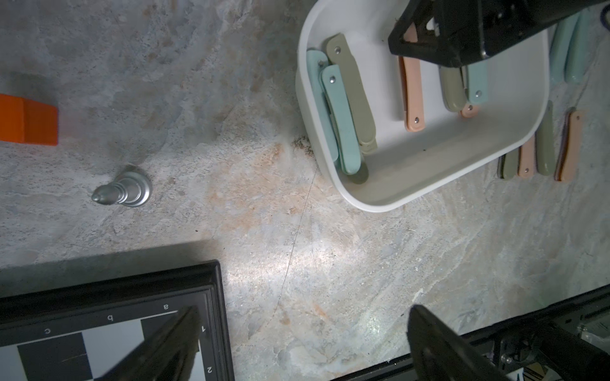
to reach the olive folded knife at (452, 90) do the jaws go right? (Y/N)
Y
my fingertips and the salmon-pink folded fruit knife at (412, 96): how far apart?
22.5 cm
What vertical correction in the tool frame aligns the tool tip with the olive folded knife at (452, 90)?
7.7 cm up
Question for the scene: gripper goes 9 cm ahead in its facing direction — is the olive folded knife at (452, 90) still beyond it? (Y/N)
Y
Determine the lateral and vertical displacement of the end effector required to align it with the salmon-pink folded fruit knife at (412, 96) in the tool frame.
11.6 cm right, 7.3 cm up
